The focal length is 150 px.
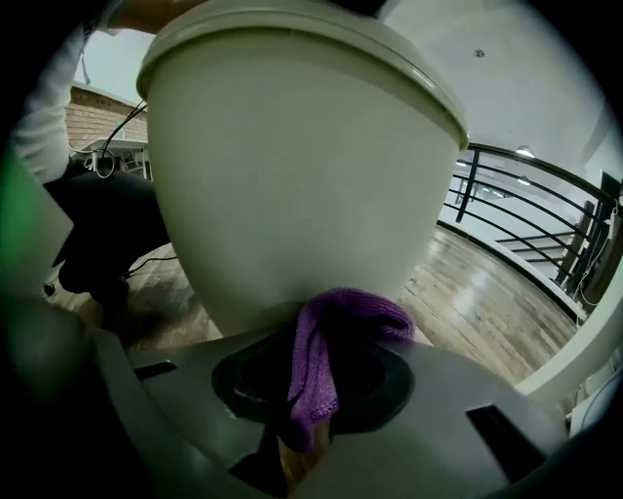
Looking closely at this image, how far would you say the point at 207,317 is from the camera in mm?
287

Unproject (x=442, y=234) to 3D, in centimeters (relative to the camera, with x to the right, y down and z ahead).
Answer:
(115.7, -15.1, 107.7)

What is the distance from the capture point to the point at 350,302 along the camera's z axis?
0.100 metres

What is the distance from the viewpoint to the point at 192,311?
0.946 feet

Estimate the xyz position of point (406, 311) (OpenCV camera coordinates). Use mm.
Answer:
(260, 170, 358)

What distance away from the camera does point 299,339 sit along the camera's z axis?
0.085 metres

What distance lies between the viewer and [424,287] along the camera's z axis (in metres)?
0.447

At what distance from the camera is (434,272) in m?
0.541

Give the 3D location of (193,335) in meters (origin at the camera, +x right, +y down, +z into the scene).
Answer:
(-0.262, 0.183, 0.238)

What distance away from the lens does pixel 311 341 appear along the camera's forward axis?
0.296 feet

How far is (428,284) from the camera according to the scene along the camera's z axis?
1.535 feet

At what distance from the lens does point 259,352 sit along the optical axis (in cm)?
6.1
